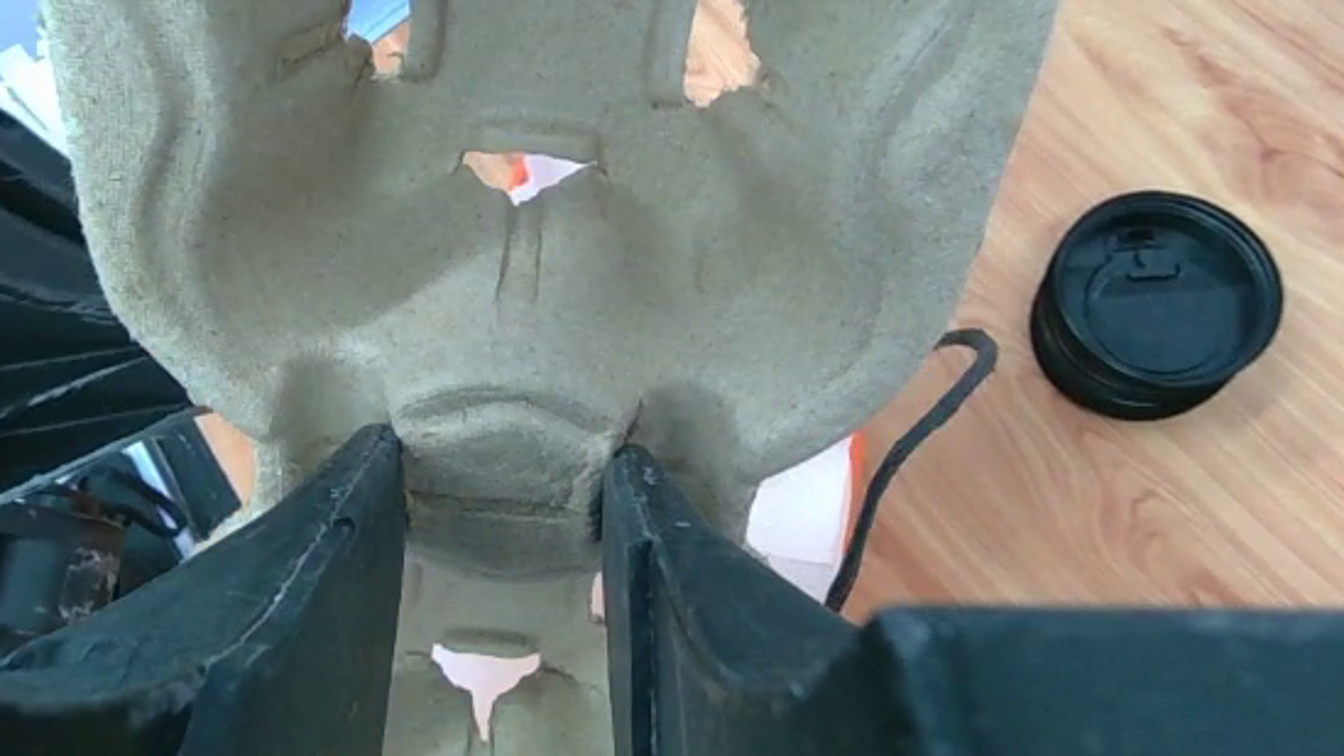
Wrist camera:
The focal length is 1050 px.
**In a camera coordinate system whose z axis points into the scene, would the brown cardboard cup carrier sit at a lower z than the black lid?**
yes

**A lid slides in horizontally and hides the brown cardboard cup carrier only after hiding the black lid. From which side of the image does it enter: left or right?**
right

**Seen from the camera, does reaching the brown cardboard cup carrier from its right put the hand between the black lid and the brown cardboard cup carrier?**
yes

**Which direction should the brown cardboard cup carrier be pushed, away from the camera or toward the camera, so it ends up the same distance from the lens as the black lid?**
away from the camera

